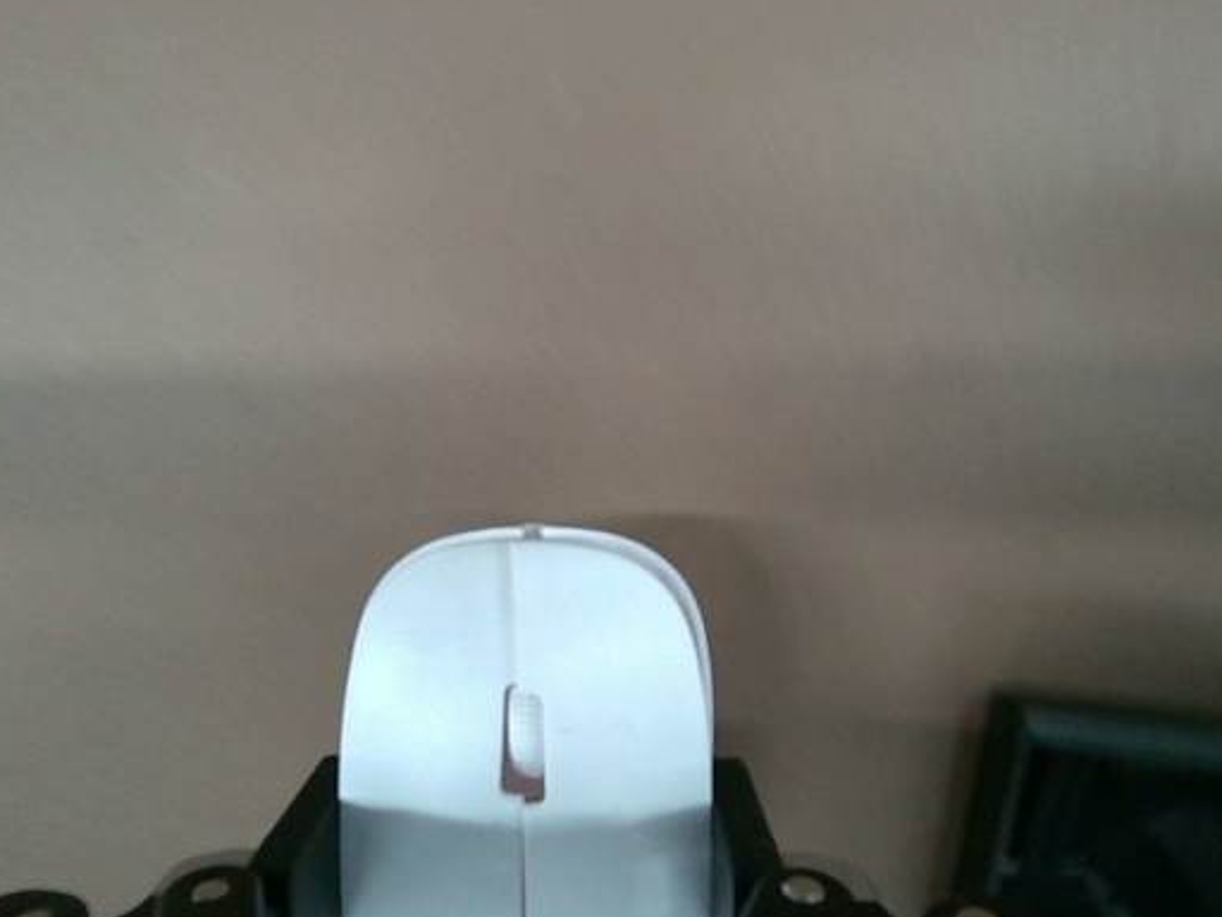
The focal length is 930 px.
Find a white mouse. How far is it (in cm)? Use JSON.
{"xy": [531, 715], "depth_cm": 13.0}
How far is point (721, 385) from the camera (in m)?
0.17
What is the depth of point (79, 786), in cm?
18.5
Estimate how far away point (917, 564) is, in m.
0.17
